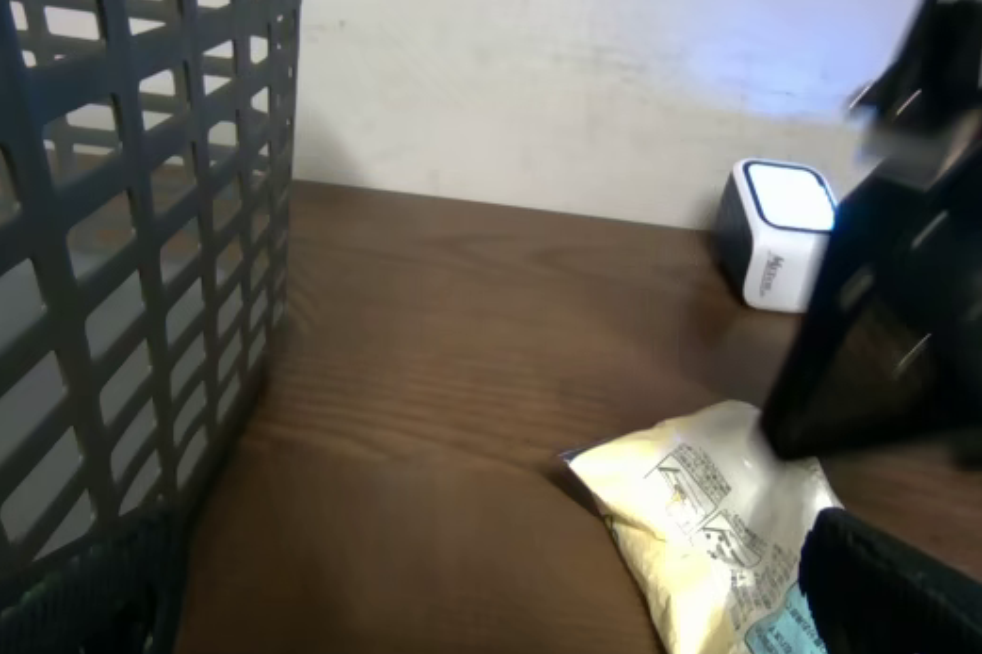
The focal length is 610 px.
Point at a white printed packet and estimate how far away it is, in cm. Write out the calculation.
Location: (711, 507)
Edges: (643, 590), (830, 492)
Apparent size = sqrt((830 - 643)**2 + (590 - 492)**2) = 211 px
Actual size ~ 9.0 cm
Depth = focal length * actual size / apparent size = 610 * 9.0 / 211 = 26.0 cm
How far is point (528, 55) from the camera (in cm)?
51.8
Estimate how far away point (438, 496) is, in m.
0.291
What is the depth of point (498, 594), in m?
0.254
